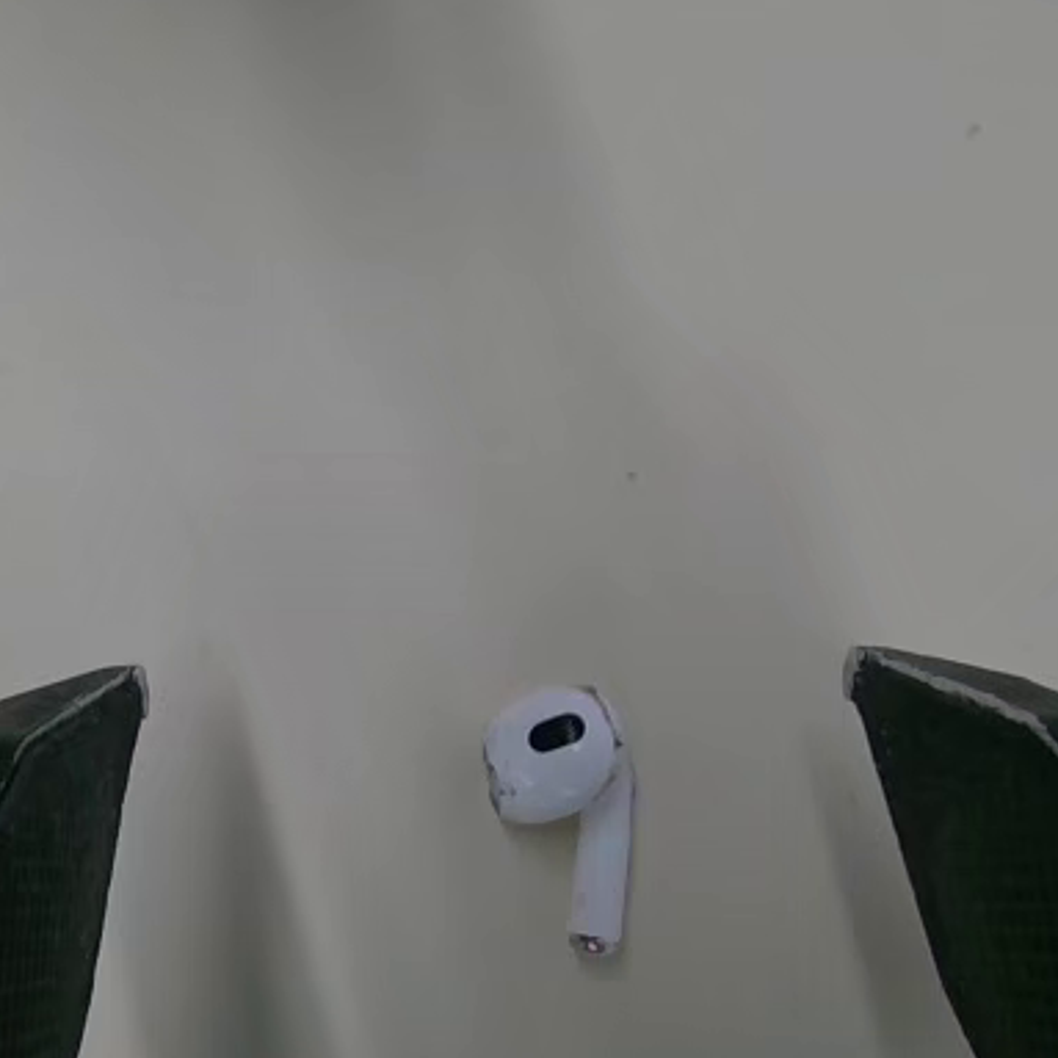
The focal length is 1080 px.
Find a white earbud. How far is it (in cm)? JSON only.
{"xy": [556, 747], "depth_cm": 12.9}
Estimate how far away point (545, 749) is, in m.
0.129
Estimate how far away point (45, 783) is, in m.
0.078
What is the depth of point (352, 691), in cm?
13.2
